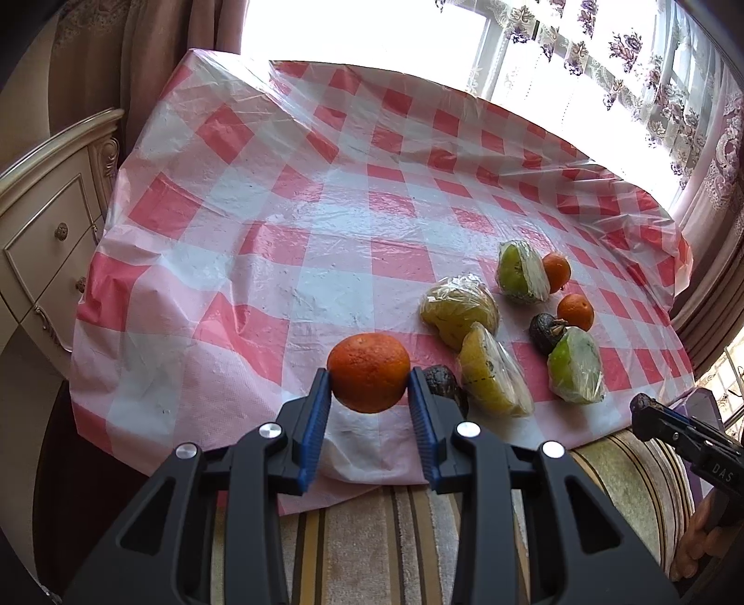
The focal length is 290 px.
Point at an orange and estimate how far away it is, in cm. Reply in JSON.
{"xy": [368, 366], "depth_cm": 11.1}
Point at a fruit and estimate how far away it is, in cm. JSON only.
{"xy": [556, 267], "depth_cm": 24.6}
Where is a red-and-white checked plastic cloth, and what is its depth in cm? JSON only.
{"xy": [290, 209], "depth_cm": 28.2}
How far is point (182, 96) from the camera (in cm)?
18.1
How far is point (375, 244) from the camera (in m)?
0.27
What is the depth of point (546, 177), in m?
0.53
